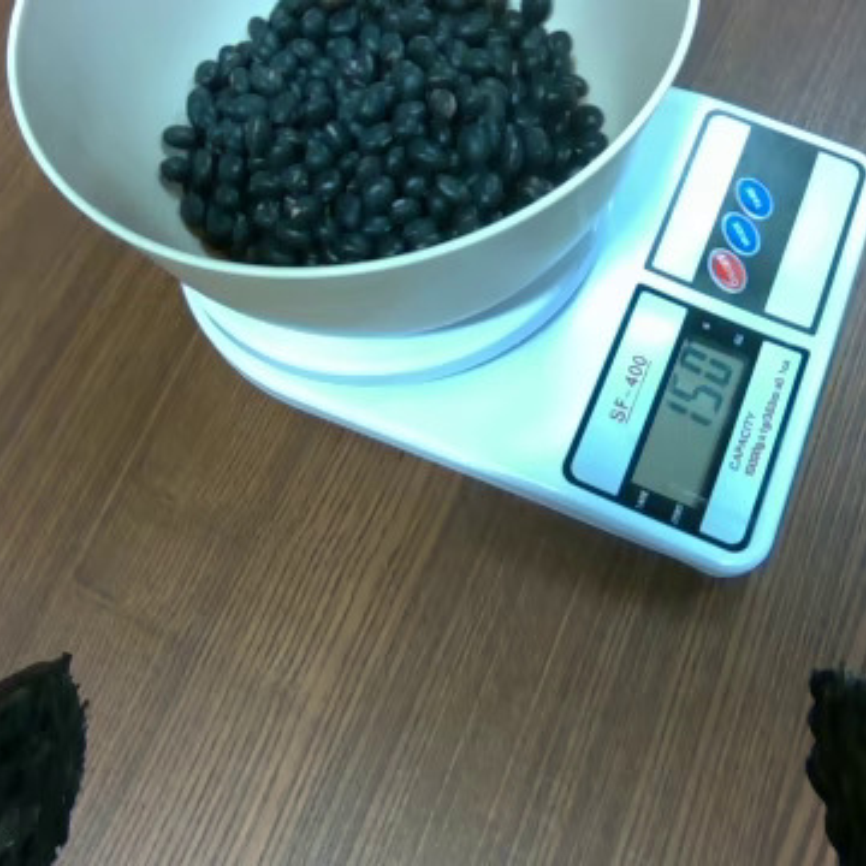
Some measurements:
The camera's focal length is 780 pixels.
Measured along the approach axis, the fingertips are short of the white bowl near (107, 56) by seven inches.
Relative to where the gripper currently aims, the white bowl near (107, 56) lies four inches to the left and three inches up.
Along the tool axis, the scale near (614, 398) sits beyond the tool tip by six inches.
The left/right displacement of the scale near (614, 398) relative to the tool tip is two inches to the right.
